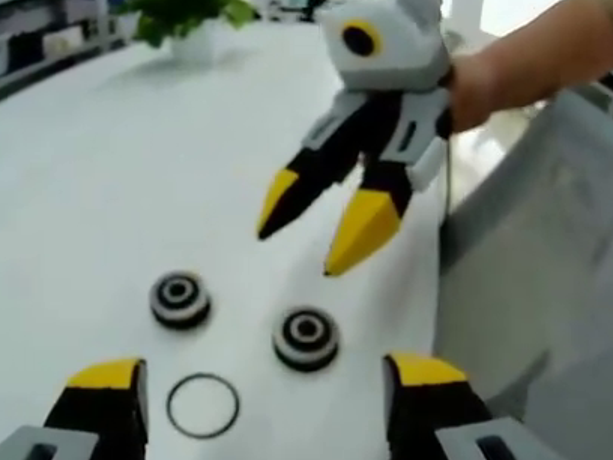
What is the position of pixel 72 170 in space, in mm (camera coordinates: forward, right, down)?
(334, -305, -76)

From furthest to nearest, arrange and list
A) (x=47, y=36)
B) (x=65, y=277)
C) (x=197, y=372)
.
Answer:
(x=47, y=36) → (x=65, y=277) → (x=197, y=372)

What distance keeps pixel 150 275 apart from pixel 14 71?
222.1cm

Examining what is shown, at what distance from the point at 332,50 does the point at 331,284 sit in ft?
0.565

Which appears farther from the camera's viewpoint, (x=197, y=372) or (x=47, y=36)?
(x=47, y=36)

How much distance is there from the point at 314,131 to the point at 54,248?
0.861ft

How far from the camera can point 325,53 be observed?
885 mm

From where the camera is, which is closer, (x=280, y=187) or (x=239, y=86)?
(x=280, y=187)

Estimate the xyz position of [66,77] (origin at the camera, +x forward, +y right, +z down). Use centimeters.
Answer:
(72.4, -75.4, -49.0)

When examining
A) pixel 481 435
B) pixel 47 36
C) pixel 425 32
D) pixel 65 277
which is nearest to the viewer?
pixel 481 435

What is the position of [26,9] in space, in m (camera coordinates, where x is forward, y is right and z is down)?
(1.264, -2.070, -1.690)

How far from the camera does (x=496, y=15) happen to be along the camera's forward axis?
359.4 centimetres

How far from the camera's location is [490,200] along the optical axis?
27.2cm

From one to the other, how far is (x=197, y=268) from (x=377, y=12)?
0.738 feet

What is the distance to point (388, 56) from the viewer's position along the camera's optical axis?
171mm

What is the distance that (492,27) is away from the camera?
3.749 m

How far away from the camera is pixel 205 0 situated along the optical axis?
587 mm

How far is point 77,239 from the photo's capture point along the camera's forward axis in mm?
249

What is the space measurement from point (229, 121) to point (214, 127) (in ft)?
0.093

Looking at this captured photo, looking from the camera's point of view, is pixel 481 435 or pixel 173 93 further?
pixel 173 93

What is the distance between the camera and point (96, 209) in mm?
283

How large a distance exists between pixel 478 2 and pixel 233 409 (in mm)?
5725

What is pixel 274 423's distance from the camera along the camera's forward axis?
0.542ft
